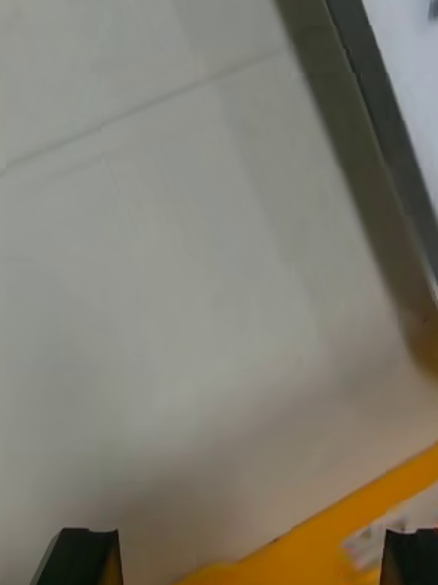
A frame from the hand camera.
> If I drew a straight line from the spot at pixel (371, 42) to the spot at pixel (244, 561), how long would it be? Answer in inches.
9.0 in
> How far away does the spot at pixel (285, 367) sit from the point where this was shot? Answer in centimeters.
25.8 cm
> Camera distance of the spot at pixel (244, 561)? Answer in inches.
10.9 in
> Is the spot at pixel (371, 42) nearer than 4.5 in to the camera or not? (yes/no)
no
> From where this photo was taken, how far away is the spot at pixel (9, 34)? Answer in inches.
7.6 in
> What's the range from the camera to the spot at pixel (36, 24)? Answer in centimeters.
19.4 cm
